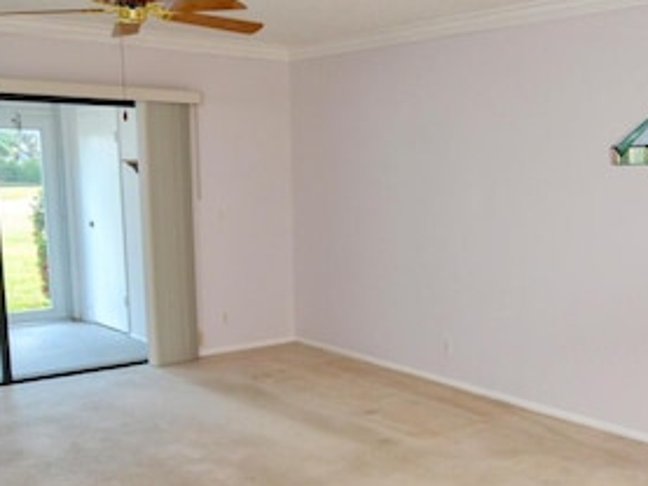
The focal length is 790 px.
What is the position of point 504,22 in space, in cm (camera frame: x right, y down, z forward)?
(109, -131, 484)

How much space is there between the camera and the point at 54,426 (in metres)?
4.59

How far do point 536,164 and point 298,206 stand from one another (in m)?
2.50

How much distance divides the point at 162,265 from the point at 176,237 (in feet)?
0.79

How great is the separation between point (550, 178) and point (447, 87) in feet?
3.43

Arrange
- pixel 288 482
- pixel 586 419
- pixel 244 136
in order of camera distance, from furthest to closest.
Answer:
pixel 244 136 > pixel 586 419 > pixel 288 482

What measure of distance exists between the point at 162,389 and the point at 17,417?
95 centimetres

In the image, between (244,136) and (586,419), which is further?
(244,136)

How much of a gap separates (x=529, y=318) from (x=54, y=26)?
12.0 feet

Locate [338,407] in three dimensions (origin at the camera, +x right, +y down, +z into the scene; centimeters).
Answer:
(9, 104, 490)

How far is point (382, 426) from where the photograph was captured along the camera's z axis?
178 inches

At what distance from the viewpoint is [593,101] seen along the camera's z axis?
4.38 metres

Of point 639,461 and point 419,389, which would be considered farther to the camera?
point 419,389

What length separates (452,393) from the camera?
5180 mm

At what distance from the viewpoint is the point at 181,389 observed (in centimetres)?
538

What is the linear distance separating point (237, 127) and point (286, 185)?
0.64 metres

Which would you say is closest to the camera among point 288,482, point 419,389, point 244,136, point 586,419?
point 288,482

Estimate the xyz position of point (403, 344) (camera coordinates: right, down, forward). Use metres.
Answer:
(0.60, 0.76, 5.78)

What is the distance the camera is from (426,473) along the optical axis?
12.4 feet

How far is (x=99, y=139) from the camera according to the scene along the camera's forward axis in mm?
7251

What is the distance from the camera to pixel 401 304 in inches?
227

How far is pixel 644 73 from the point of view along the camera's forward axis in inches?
163
